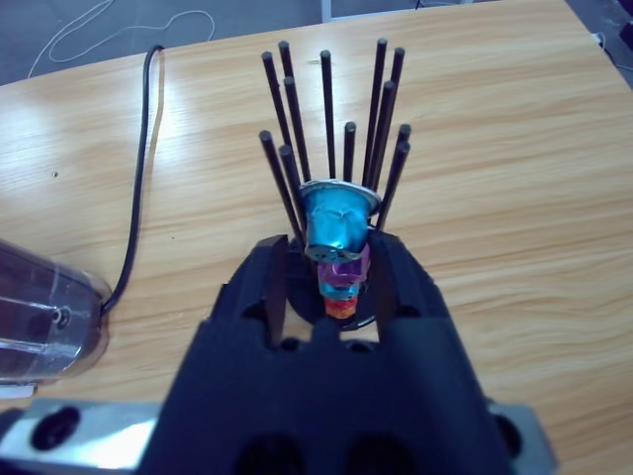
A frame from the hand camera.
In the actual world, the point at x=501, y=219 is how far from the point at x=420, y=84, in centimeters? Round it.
About 19 centimeters.
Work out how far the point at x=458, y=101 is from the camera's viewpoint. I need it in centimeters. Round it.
About 34 centimeters.
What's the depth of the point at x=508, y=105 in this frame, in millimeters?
About 339 millimeters.
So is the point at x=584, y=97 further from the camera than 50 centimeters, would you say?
No.
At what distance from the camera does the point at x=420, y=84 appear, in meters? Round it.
About 0.36 meters.
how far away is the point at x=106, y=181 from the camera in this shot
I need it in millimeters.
About 328 millimeters.
